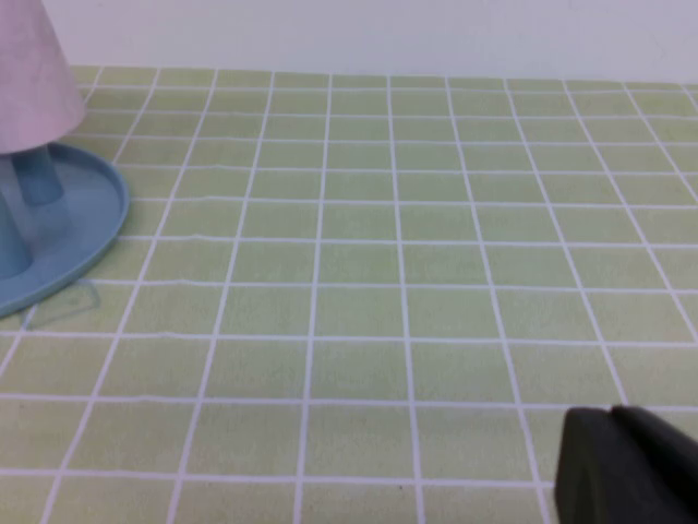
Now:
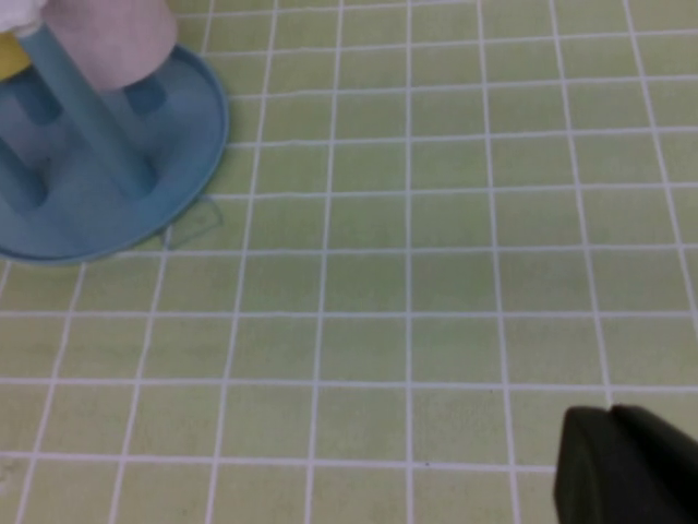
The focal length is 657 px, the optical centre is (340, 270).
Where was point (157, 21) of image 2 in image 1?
[61, 94]
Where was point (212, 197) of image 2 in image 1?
[92, 281]
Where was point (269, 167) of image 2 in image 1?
[164, 258]
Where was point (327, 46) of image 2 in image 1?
[243, 165]
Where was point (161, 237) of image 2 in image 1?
[21, 316]
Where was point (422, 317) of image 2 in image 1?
[321, 404]
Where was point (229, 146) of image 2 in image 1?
[122, 238]
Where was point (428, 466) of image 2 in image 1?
out of view
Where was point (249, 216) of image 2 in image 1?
[131, 300]
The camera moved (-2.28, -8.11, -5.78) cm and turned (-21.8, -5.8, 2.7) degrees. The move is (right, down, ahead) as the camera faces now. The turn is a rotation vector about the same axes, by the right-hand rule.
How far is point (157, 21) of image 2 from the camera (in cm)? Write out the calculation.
In image 1: (61, 94)
Lens distortion: small
Without the rotation = (61, 94) rotated by (21.8, 5.8, -2.7) degrees = (76, -190)
Shift in y = -190 − 21 = -211 px
Pixels from centre = -190 − 270 = -460 px
Depth = (focal length × move down − pixels from centre × move ahead) / shift = (657 × (-8.11) − (-460) × (-5.78)) / (-211) = (-5328.27 − 2658.8) / (-211) = -7987.07 / (-211) = 37.9 cm
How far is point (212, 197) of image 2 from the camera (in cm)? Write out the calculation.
In image 1: (92, 281)
Lens distortion: small
Without the rotation = (92, 281) rotated by (21.8, 5.8, -2.7) degrees = (147, 35)
Shift in y = 35 − 197 = -162 px
Pixels from centre = 35 − 270 = -235 px
Depth = (focal length × move down − pixels from centre × move ahead) / shift = (657 × (-8.11) − (-235) × (-5.78)) / (-162) = (-5328.27 − 1358.3) / (-162) = -6686.57 / (-162) = 41.3 cm
